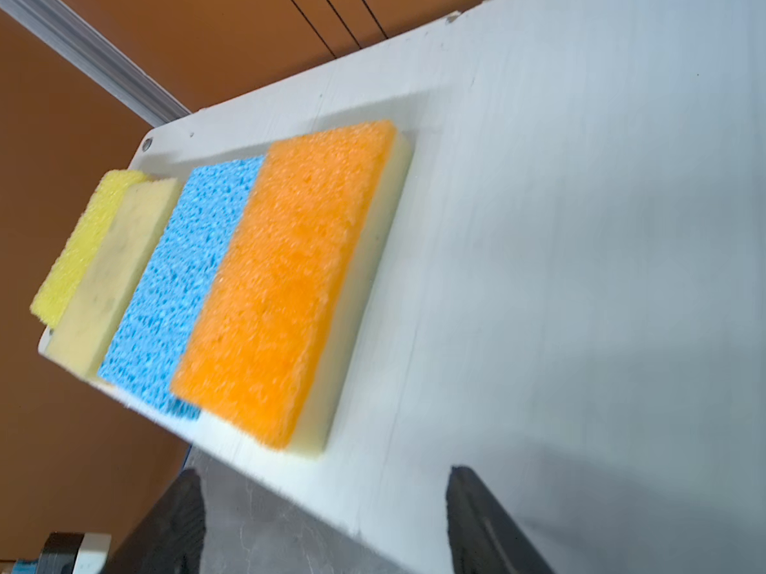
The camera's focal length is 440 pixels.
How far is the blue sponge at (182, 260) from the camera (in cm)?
22.5
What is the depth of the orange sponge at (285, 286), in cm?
16.0
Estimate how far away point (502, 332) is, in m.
0.12
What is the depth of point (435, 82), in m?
0.19
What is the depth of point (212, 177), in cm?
24.7
